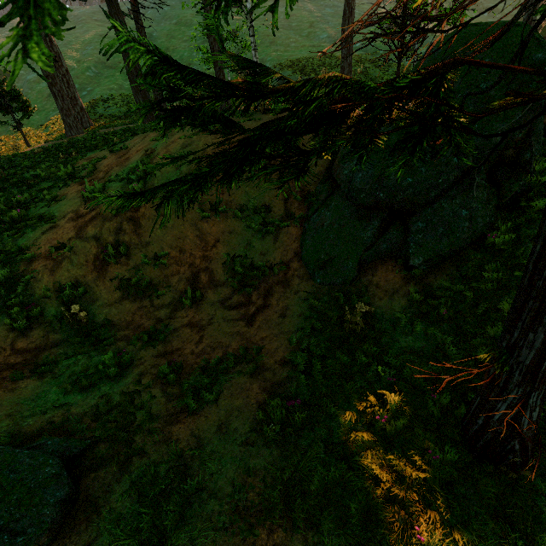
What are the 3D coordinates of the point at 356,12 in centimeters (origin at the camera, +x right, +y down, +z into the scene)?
(1393, -4365, 4572)

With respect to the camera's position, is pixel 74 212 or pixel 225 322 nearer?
pixel 225 322

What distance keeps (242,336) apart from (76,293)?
466cm

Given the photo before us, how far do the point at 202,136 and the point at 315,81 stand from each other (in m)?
7.59

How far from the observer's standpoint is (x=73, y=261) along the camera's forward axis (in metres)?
7.28

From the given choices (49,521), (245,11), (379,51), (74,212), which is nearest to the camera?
(49,521)

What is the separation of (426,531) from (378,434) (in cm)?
105

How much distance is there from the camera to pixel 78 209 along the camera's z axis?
27.1ft

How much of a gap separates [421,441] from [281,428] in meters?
1.84

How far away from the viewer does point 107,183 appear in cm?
845

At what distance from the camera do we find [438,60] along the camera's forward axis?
6180 mm

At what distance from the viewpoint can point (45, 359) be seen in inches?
227

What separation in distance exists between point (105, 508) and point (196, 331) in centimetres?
334

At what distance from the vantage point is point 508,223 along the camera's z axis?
5.16 metres

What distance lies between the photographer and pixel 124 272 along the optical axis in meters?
7.39

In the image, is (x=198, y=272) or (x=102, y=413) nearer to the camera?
(x=102, y=413)

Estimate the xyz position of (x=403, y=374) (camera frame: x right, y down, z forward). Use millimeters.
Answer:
(2079, 1616, 4363)

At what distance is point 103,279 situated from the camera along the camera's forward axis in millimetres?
7270

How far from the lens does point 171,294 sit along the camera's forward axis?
7.27m

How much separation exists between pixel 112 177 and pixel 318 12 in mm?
55595

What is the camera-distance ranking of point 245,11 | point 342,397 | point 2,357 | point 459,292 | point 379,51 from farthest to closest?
point 379,51 > point 245,11 > point 2,357 > point 459,292 > point 342,397

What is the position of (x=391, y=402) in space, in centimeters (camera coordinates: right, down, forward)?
(167, 183, 386)

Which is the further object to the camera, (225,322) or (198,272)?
(198,272)
